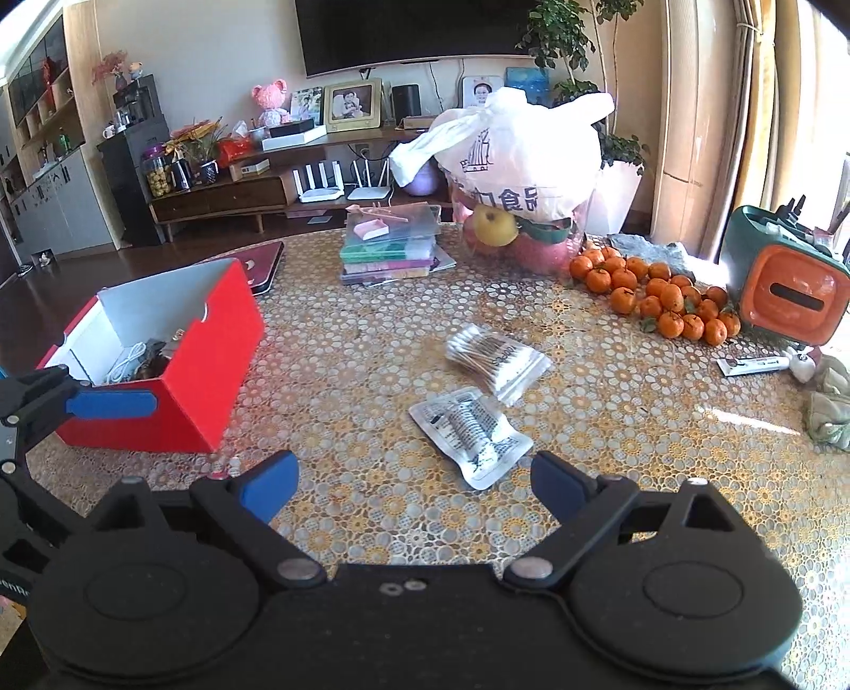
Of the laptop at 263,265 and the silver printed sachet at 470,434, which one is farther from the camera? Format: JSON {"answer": "laptop"}
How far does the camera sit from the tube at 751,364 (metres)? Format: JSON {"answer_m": 0.352}
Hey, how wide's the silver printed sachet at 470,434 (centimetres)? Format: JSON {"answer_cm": 6.5}
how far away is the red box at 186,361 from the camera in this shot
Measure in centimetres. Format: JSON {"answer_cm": 32.3}
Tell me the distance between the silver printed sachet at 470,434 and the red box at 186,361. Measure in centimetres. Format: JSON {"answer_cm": 26.6}
